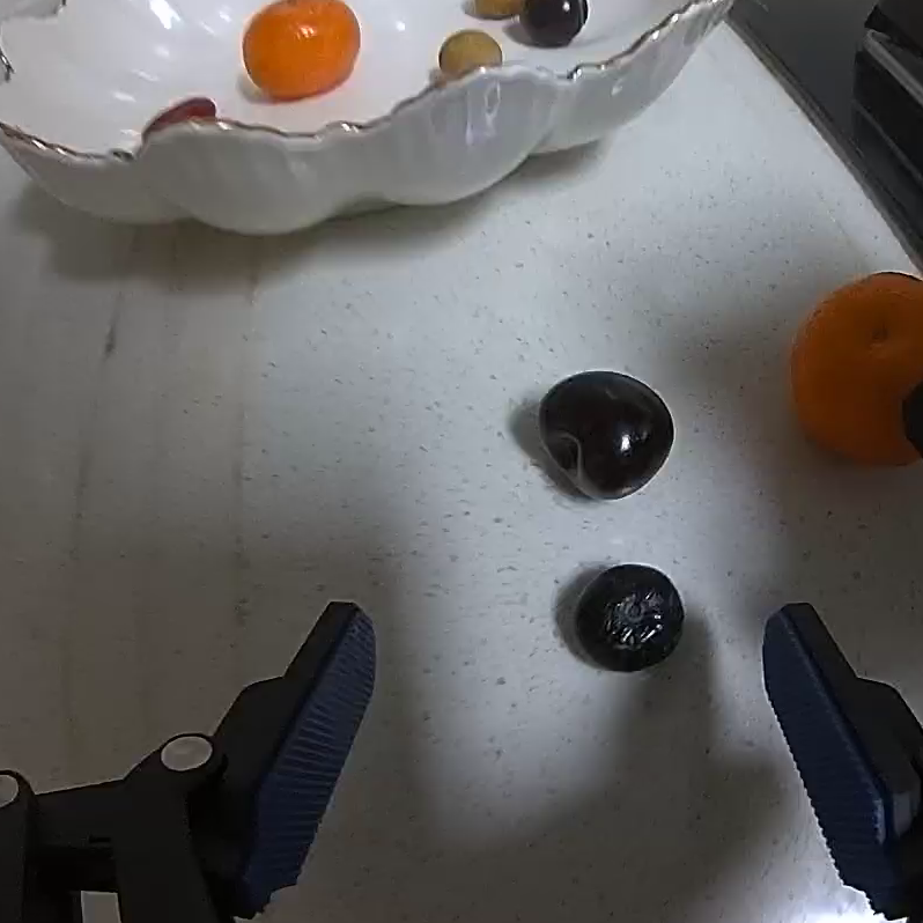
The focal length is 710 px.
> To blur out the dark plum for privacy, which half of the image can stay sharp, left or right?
Left.
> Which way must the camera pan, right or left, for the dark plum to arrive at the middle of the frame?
Right.
